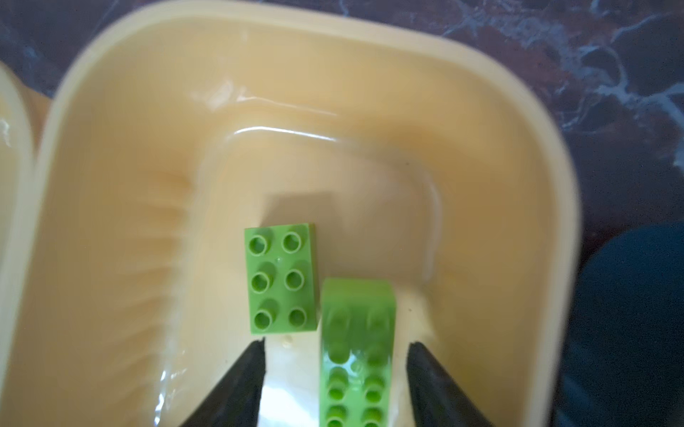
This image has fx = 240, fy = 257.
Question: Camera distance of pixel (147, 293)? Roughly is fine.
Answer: It's about 13 centimeters away.

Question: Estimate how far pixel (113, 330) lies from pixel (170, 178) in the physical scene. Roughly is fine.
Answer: Roughly 7 centimeters.

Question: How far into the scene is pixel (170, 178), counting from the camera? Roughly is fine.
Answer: I'd estimate 13 centimeters.

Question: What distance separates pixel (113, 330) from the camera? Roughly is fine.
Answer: Roughly 12 centimeters.

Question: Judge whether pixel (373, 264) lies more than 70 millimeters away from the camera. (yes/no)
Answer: Yes.

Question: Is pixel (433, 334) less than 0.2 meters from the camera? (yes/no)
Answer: Yes.

